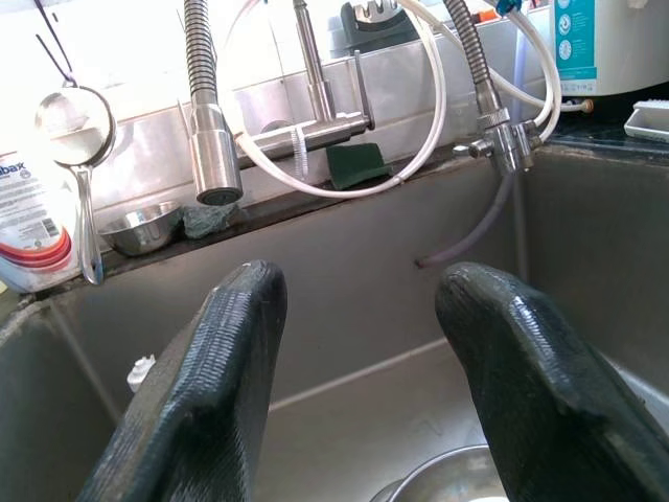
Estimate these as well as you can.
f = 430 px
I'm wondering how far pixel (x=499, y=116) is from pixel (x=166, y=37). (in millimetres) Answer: 351
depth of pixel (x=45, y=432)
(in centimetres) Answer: 33.5
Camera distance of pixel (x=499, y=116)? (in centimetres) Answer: 34.1
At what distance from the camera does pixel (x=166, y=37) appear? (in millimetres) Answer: 445
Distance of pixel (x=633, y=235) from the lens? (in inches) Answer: 14.4
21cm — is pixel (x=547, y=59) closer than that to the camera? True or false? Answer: false
